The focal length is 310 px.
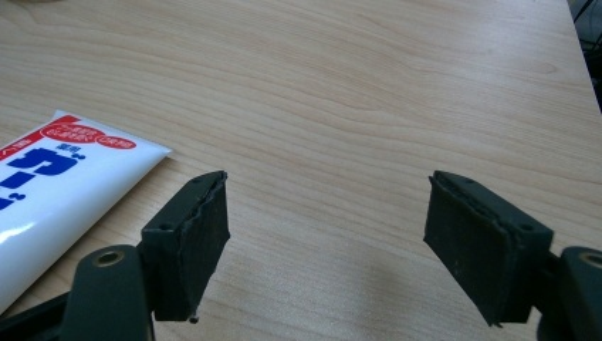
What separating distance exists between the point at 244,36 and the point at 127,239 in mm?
147

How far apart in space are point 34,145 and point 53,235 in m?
0.041

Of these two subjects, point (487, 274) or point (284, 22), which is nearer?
point (487, 274)

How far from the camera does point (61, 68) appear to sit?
17.5 centimetres

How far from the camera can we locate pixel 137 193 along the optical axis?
13.3 centimetres

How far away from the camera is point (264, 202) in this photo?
0.444 feet

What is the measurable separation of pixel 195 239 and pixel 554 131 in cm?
20.0

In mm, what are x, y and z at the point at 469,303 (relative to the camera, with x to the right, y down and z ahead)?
(64, 50, 116)

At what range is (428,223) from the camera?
0.313 feet

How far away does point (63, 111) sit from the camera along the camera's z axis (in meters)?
0.145

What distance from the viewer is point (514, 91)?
0.191 m

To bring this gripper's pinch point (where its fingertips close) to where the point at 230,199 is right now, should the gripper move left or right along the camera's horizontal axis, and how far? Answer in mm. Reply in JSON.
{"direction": "left", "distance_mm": 39}

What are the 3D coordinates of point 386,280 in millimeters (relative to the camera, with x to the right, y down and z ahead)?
(33, 43, 119)

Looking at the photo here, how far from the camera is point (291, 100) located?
17.3 centimetres

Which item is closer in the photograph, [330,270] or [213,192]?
[213,192]

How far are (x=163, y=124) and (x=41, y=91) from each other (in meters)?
0.072

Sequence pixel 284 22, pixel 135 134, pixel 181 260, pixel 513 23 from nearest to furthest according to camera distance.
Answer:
1. pixel 181 260
2. pixel 135 134
3. pixel 284 22
4. pixel 513 23

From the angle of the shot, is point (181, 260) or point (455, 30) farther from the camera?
point (455, 30)

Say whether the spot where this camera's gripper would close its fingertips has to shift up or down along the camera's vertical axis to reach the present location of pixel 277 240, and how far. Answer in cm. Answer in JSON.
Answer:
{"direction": "down", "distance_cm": 2.2}

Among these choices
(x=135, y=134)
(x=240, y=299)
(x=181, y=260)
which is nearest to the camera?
(x=181, y=260)

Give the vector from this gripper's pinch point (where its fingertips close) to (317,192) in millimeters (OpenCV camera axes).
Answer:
(-1, 4, 27)

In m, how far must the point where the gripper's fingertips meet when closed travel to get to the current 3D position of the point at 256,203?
0.036

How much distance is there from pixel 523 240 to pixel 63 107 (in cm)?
20.0

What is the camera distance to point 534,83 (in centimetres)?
19.7

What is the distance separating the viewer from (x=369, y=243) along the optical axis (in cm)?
12.7

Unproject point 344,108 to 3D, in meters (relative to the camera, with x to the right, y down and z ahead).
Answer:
(0.024, -0.034, 0.171)

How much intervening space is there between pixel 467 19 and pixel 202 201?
0.254 metres
